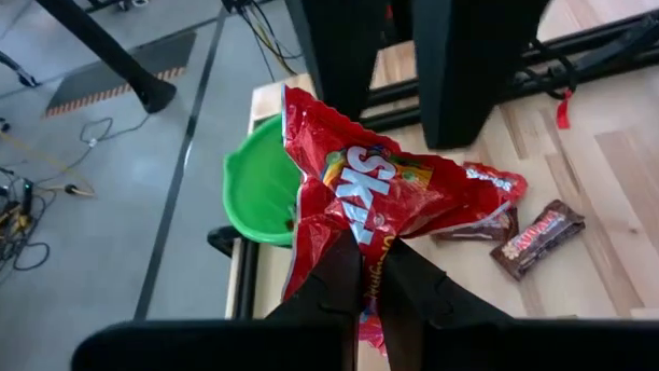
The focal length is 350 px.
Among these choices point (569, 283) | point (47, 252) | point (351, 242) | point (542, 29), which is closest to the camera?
point (351, 242)

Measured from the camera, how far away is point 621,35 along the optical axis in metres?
0.441

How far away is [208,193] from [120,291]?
61.5 centimetres

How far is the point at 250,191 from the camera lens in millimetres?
419

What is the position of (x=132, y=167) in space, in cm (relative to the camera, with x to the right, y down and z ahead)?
(-119.6, -10.8, 213.2)

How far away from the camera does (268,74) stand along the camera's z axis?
212.6 centimetres

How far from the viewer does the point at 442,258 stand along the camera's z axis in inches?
15.78

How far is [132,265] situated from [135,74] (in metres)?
1.193

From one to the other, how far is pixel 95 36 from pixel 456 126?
2429 millimetres

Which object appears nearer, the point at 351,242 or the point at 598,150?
the point at 351,242

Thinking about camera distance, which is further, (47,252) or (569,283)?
(47,252)

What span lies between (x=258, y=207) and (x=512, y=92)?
0.367 metres

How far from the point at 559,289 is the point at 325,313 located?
1.233ft

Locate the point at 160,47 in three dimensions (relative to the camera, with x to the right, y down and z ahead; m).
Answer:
(-1.342, -1.093, 2.783)

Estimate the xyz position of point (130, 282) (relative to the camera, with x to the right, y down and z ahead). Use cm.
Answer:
(-95.5, 46.4, 168.2)

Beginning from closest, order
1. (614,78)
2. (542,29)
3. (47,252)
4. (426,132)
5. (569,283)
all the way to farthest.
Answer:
1. (426,132)
2. (569,283)
3. (614,78)
4. (542,29)
5. (47,252)

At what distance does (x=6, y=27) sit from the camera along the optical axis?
4.073 meters

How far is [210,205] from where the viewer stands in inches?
68.97

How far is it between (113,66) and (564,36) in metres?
2.337

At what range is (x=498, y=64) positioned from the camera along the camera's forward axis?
6.8 centimetres

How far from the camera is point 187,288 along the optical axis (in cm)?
154.4

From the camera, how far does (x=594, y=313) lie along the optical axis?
0.324m

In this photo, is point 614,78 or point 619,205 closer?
point 619,205
